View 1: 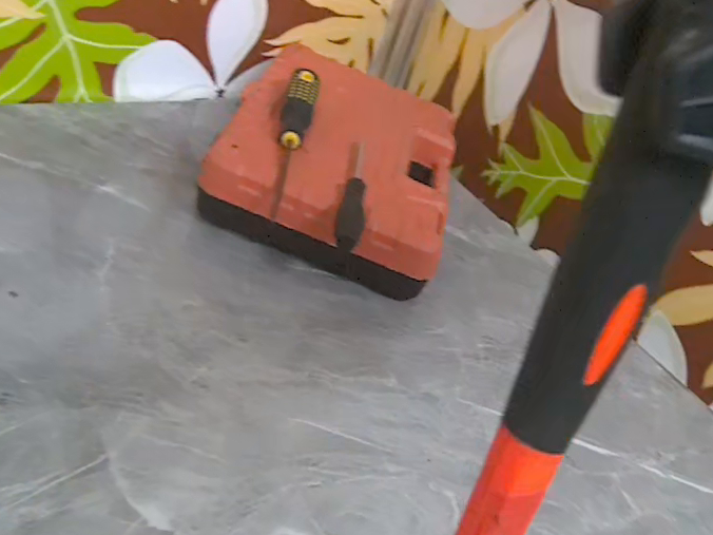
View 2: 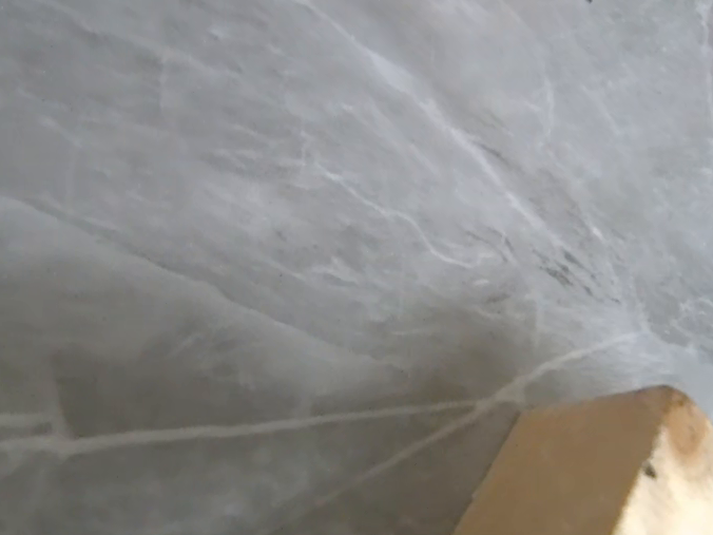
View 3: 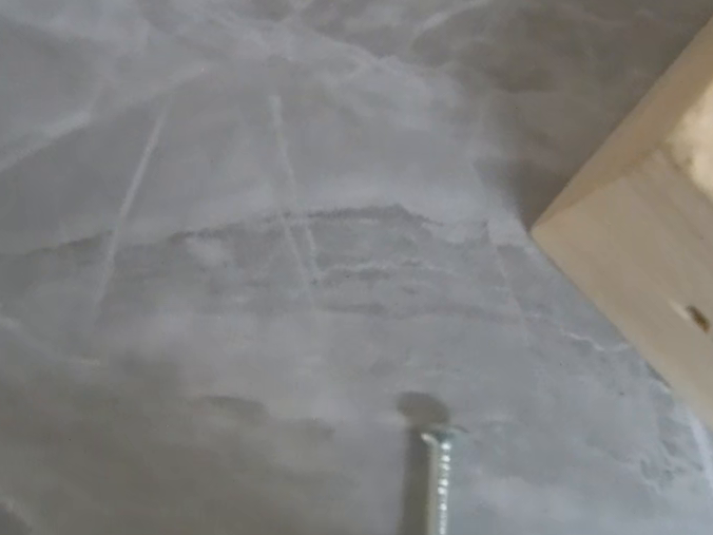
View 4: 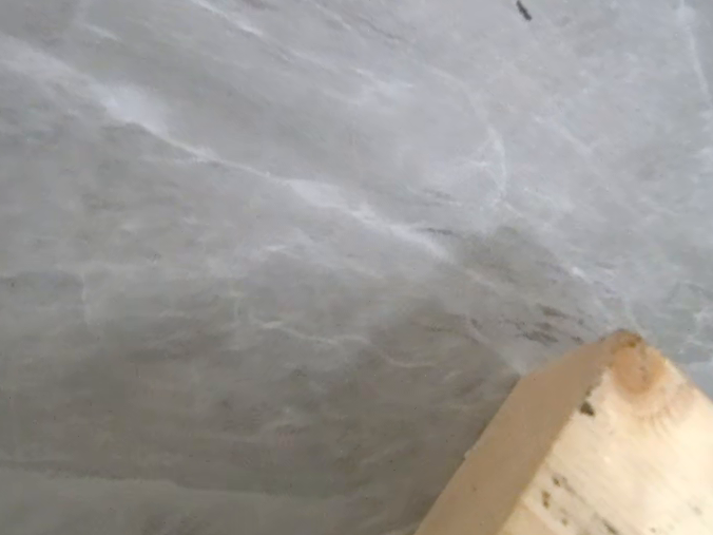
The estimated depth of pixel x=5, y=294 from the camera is 131 millimeters.
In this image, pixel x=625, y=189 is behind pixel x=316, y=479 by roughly 41 millimeters.
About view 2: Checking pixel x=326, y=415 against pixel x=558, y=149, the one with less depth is pixel x=326, y=415.
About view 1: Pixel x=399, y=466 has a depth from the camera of 437 millimeters.
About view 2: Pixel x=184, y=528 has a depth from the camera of 110 millimeters.
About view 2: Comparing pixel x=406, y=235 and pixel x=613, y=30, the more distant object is pixel x=613, y=30.
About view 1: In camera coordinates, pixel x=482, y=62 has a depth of 810 millimeters.
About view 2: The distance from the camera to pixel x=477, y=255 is 153 millimeters.
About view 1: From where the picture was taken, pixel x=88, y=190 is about 542 millimeters away.
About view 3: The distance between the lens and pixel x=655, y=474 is 110 millimeters.
